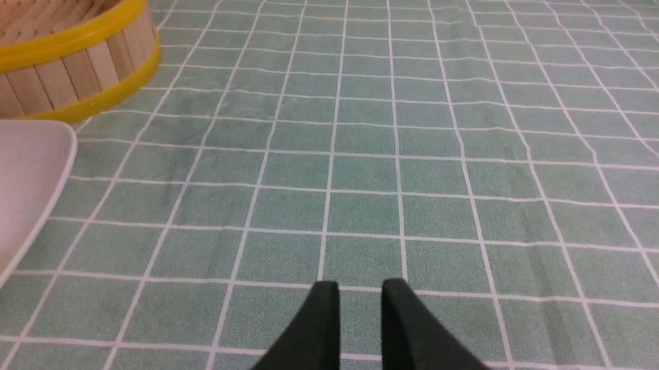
The camera sees the steamer near (76, 60) at a depth of 35.6 cm.
The camera sees the plate near (28, 174) at a depth of 31.6 cm.
The camera sees the spot at pixel (123, 116) at a depth of 38.2 cm.
